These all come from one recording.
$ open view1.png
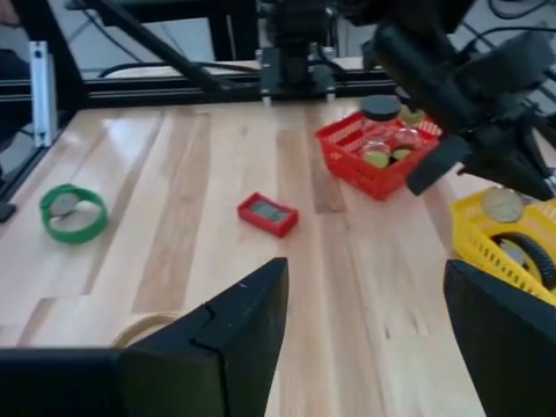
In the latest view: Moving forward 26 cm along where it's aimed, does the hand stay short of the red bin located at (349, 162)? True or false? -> True.
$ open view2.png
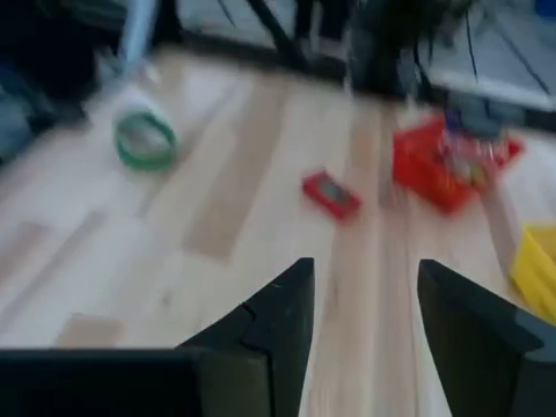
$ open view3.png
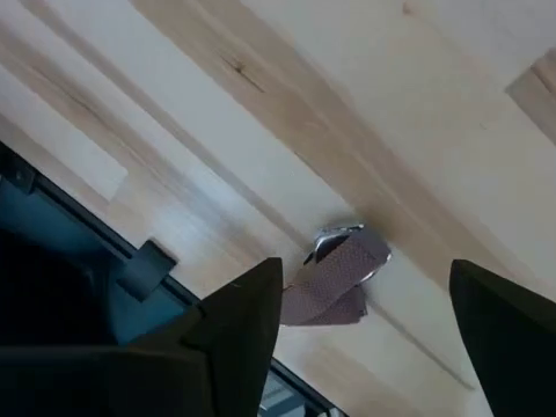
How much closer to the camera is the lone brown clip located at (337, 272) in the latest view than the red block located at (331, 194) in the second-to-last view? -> 20.6 cm.
